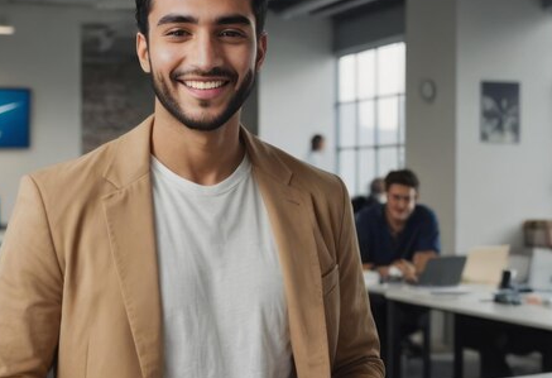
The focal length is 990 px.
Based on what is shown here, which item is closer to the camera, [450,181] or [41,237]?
[41,237]

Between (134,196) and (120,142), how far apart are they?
126 mm

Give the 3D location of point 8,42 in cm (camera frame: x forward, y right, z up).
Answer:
(1209, -330, 181)

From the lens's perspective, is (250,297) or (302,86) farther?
(302,86)

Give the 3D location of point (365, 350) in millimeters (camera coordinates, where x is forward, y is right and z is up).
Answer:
(1773, 161, -290)

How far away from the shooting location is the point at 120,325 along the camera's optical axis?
1.52 meters

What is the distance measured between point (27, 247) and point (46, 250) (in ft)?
0.10

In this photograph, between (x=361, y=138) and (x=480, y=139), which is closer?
(x=480, y=139)

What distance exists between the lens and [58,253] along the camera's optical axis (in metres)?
1.52

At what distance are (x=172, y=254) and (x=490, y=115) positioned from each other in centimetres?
858

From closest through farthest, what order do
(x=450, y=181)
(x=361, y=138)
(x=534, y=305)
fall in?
(x=534, y=305) < (x=450, y=181) < (x=361, y=138)

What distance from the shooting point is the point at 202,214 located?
163cm

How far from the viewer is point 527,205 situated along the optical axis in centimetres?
1005

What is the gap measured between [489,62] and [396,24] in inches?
108

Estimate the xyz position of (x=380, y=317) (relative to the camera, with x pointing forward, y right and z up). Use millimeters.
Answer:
(6711, 710, -873)

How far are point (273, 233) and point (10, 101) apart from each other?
36.1 feet

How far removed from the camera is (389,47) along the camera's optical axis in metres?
12.8

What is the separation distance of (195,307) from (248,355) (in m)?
0.12

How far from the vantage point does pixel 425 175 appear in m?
10.2

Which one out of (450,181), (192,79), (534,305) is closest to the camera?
(192,79)

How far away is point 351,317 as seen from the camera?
5.84ft

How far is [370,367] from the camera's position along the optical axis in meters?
1.76

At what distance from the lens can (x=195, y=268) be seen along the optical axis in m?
1.60
